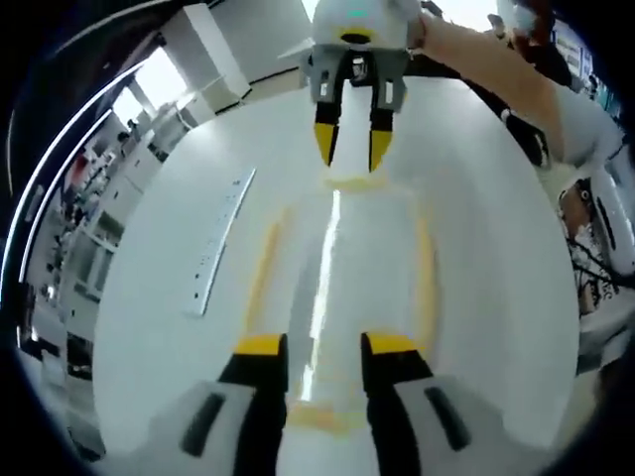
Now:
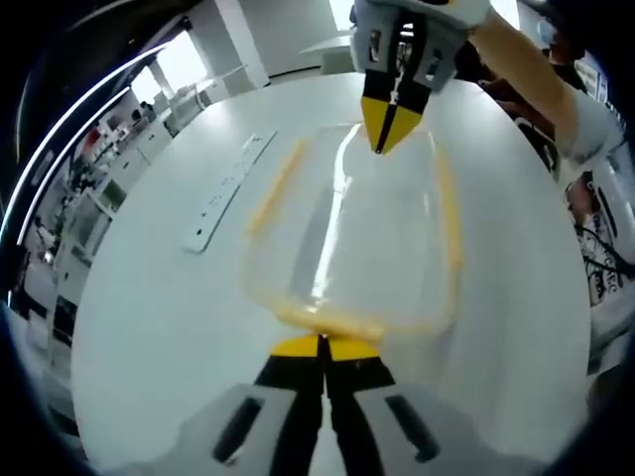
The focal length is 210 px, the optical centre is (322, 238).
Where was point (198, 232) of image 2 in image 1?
[195, 296]
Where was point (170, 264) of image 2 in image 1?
[175, 324]
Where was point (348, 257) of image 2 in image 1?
[336, 326]
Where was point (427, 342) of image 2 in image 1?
hidden
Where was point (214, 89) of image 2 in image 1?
[195, 104]
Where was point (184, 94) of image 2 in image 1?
[165, 112]
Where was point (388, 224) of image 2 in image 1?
[372, 289]
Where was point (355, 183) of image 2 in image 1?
[339, 241]
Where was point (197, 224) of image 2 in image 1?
[193, 287]
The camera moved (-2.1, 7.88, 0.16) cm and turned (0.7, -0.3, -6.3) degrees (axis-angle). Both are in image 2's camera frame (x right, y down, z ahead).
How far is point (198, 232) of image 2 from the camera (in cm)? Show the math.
Same point in image 1: (195, 296)
Lens distortion: too large to triangulate
Estimated depth ≈ 27.9 cm
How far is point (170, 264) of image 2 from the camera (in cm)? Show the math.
Same point in image 1: (175, 324)
Lens distortion: too large to triangulate
Estimated depth ≈ 26.1 cm
